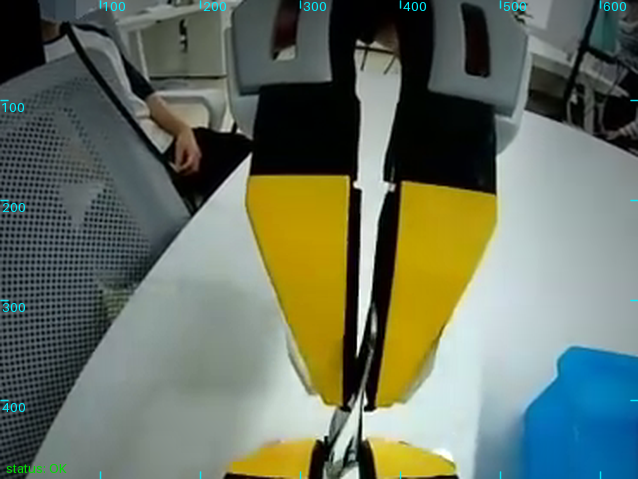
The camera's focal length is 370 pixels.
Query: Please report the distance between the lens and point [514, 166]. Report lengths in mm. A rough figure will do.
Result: 380
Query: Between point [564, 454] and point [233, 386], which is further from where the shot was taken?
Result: point [233, 386]
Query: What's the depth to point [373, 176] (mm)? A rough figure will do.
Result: 332
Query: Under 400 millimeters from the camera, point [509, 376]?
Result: yes
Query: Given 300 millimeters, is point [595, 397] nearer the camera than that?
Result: yes
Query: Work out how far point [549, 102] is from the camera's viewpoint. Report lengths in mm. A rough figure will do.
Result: 2148
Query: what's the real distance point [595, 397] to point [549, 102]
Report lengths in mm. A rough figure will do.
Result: 2749
